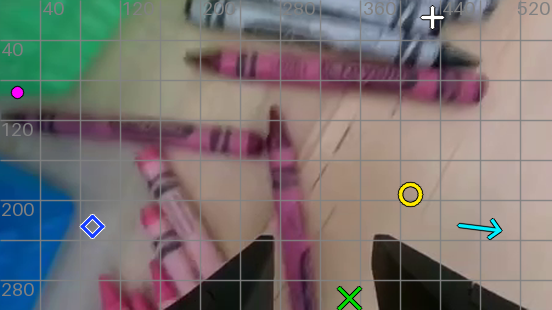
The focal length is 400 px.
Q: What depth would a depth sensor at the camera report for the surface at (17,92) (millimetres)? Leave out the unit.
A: 116
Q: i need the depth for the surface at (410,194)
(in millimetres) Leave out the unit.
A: 121
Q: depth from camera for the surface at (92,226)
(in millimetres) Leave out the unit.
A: 135
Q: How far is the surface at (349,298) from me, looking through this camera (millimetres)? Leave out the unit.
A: 121
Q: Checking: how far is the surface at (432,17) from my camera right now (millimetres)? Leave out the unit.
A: 118
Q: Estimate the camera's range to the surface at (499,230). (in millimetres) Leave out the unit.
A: 116
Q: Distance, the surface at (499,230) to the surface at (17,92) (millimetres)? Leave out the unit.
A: 148
